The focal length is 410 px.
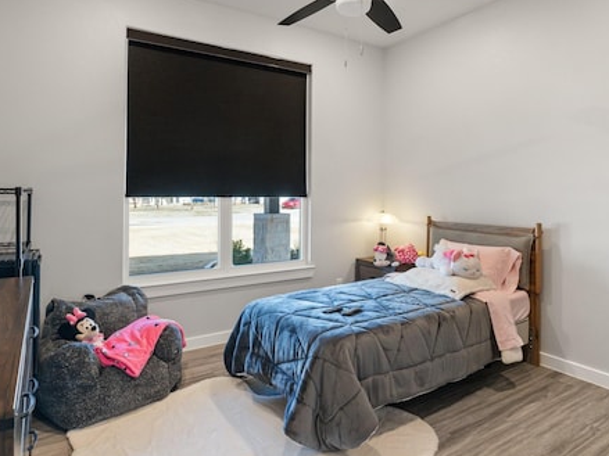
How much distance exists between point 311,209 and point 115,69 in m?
2.16

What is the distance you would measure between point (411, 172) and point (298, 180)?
48.8 inches

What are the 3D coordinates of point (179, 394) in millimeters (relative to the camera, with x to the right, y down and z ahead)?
(-826, 1099, 2768)

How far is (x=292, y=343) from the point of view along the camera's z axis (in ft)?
7.84

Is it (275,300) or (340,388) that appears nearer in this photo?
(340,388)

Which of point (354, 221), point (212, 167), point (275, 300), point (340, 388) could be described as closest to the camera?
point (340, 388)

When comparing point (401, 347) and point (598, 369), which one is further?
point (598, 369)

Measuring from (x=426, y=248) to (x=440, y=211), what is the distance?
1.35 ft

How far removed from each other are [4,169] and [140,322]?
1.44 meters

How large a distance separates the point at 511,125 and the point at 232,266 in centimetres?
280

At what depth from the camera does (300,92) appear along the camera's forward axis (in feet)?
13.6

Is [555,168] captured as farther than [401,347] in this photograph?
Yes

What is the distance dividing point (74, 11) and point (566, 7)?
374 centimetres

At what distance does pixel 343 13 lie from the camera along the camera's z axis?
2155 mm

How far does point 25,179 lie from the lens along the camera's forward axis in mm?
2926

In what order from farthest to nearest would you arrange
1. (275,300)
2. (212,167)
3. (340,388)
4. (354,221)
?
1. (354,221)
2. (212,167)
3. (275,300)
4. (340,388)

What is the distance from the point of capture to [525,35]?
3348 millimetres

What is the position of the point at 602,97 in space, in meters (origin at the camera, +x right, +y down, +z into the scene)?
(2.15, -0.94, 2.90)

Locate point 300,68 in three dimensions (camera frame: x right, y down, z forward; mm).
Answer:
(-39, -1616, 4082)

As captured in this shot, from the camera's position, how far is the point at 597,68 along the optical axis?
115 inches

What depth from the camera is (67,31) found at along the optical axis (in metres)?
3.02

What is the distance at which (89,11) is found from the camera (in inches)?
121

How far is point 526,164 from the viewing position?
11.1 ft
